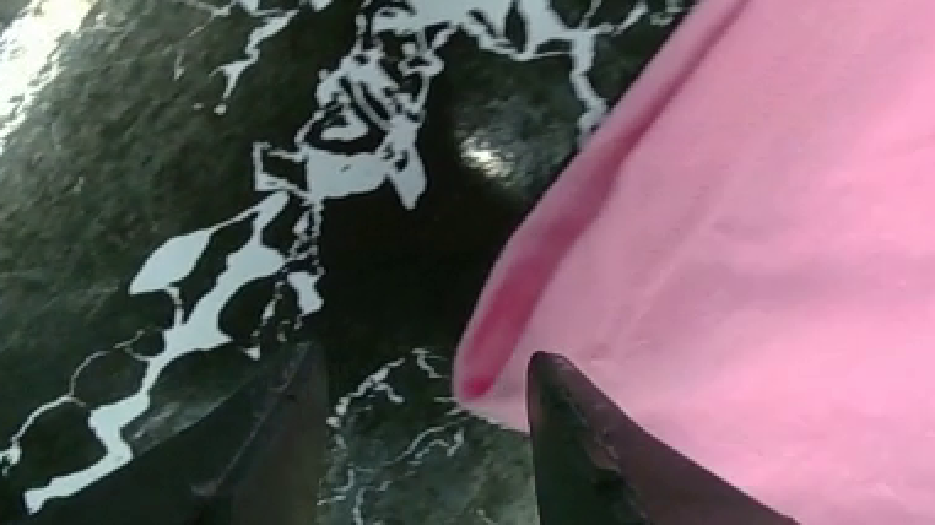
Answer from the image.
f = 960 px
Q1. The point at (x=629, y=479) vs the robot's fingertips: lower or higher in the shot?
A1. lower

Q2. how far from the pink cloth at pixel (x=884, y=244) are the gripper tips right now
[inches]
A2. approx. 3.6 inches

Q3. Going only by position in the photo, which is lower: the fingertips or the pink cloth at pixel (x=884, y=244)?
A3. the fingertips

